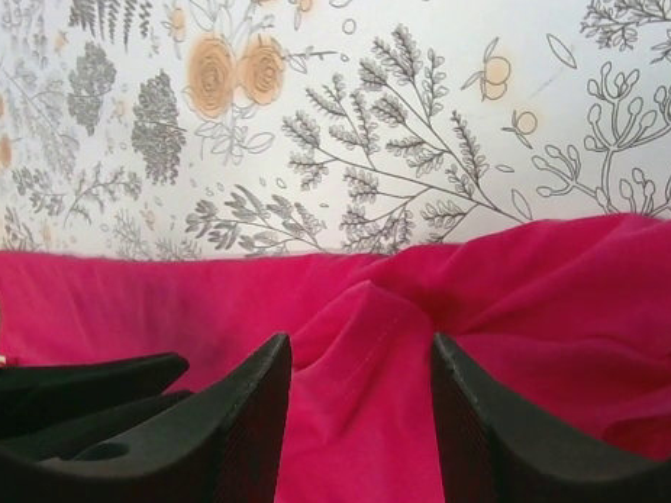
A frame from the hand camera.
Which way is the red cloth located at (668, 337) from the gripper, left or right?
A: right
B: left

A

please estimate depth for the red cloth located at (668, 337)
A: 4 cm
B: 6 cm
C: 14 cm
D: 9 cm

C

